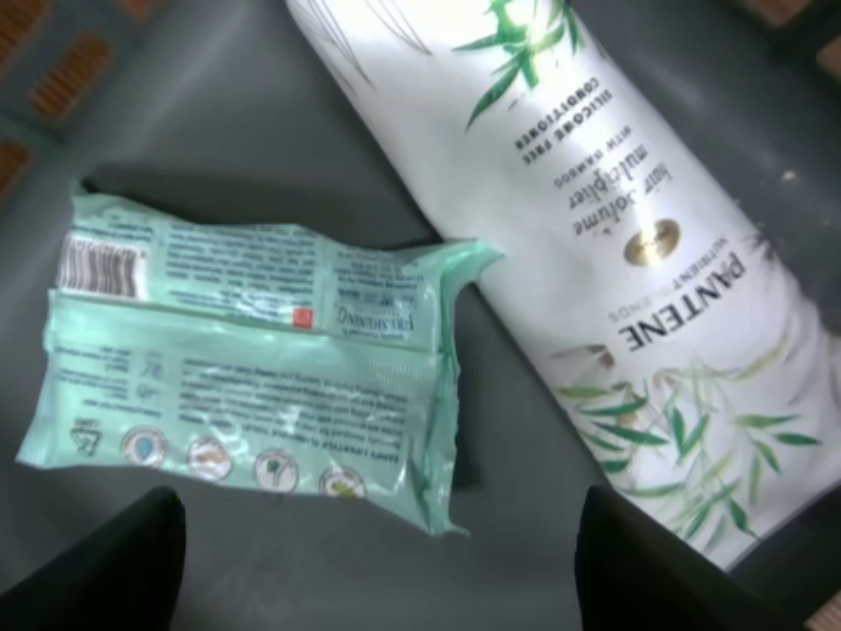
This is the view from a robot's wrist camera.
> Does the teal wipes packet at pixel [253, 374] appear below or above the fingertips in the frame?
Above.
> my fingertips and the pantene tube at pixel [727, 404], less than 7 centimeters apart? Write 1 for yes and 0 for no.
0
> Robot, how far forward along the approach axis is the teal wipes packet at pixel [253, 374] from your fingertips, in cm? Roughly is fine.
About 6 centimeters.
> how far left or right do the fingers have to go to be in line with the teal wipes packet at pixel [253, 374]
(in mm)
30 millimeters to the left.
